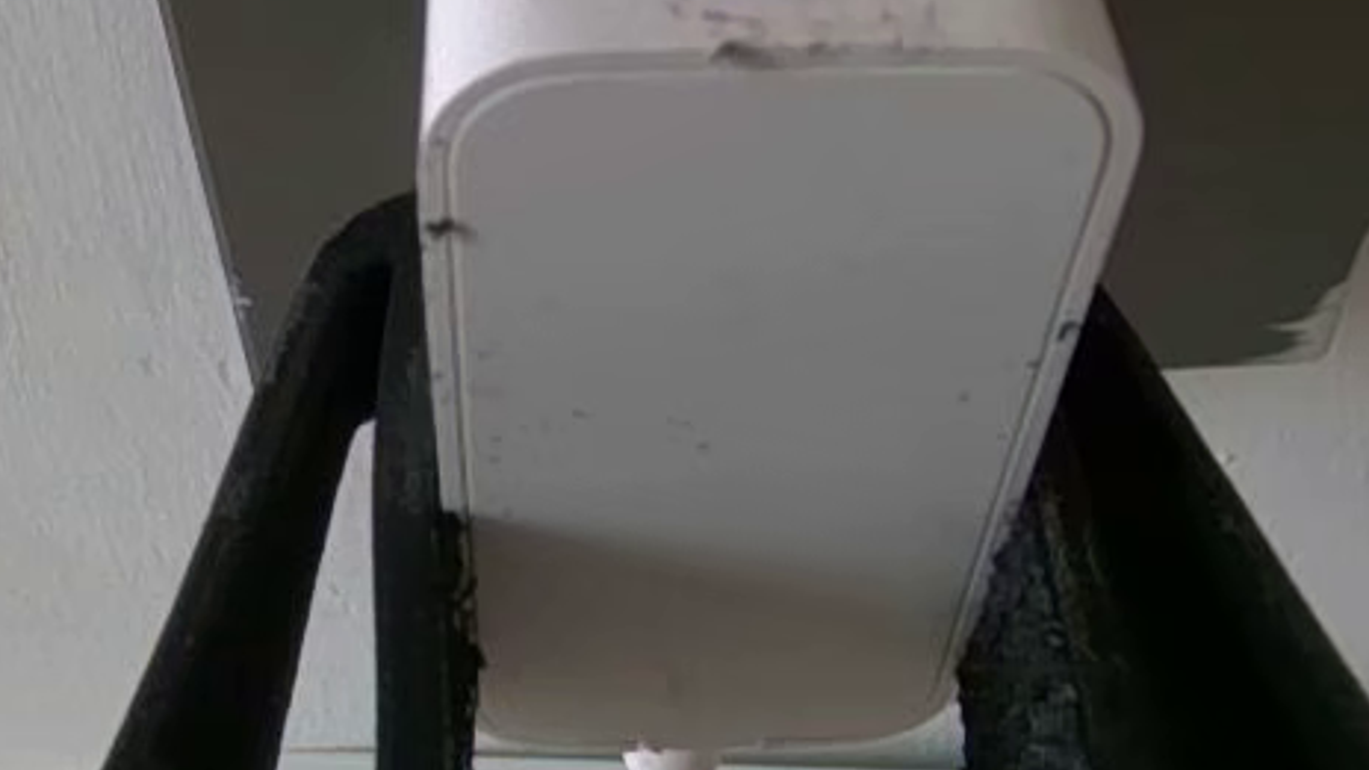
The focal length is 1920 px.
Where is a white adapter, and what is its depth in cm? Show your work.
Location: (780, 119)
Endpoints: (423, 116), (1137, 116)
Apparent size = 1137 - 423 = 714 px
Real size ≈ 3.1 cm
Depth = focal length · real size / apparent size = 1920 · 3.1 / 714 = 8.3 cm
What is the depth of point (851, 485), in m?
0.10
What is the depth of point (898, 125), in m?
0.08
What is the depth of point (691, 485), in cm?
10.1
